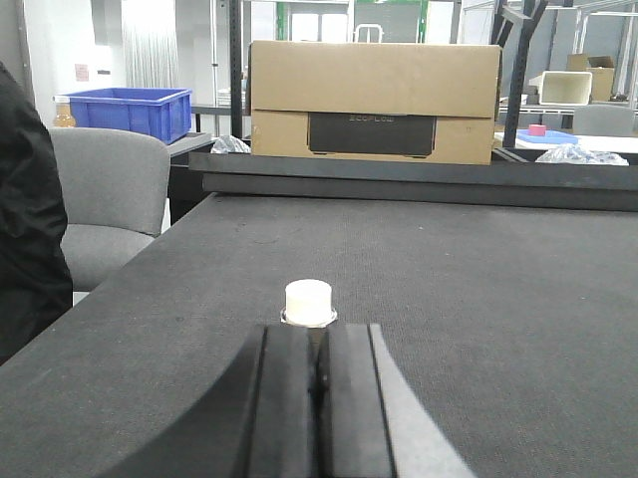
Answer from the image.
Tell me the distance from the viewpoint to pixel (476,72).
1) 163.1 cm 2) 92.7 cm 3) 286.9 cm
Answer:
2
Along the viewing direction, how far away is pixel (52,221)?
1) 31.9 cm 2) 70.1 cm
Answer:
2
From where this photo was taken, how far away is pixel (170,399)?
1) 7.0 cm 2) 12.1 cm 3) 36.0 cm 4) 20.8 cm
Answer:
3
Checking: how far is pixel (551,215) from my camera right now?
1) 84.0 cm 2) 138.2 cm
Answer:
1
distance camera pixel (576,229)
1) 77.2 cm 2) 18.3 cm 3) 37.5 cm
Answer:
1
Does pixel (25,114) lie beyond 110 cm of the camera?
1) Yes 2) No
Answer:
2
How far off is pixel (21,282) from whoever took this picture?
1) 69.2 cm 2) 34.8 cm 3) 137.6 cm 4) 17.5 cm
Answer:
1
